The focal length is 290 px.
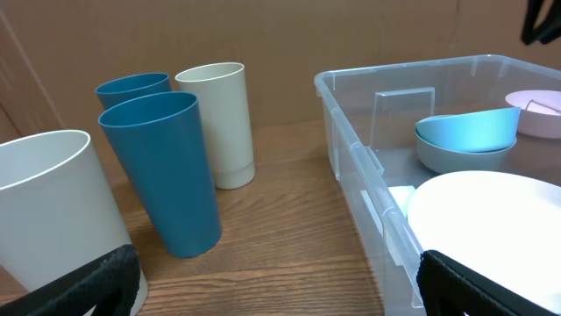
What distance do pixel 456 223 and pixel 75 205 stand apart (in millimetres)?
339

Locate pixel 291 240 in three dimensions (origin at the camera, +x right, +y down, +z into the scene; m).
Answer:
(0.011, 0.093, 0.328)

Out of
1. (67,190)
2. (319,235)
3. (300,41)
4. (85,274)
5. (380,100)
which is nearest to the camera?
(85,274)

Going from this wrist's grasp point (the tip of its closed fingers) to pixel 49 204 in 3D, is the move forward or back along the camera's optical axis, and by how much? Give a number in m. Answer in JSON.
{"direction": "forward", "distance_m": 0.085}

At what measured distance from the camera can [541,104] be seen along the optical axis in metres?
0.35

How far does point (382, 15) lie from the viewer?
0.53 metres

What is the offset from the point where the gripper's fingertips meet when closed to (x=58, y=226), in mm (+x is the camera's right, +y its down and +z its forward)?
(-148, 11, 92)

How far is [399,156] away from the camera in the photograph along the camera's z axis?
1.470ft

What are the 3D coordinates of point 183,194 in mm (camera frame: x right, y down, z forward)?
(-95, 34, 276)

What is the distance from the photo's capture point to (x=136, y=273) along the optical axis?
93 millimetres

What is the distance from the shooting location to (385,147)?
472mm

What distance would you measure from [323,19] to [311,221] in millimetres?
378

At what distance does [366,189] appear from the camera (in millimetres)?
191

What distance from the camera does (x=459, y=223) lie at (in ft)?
0.96

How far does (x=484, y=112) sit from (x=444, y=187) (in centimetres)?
10.8

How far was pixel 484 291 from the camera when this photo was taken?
6.7cm

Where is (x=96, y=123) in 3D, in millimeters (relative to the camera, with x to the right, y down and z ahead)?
(-393, -76, 601)

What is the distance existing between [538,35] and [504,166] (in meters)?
0.18

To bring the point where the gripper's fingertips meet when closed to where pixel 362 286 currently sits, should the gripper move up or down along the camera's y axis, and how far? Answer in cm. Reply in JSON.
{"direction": "down", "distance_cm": 8.6}

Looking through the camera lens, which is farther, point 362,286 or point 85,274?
point 362,286

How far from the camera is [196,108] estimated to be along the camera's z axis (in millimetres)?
263

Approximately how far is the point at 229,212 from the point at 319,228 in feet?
0.41

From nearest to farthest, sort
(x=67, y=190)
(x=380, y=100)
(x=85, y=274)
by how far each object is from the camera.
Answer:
(x=85, y=274) → (x=67, y=190) → (x=380, y=100)

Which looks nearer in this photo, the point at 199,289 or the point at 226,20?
the point at 199,289

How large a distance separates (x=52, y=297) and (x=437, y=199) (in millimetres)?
331

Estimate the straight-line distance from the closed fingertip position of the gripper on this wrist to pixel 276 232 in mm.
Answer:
252
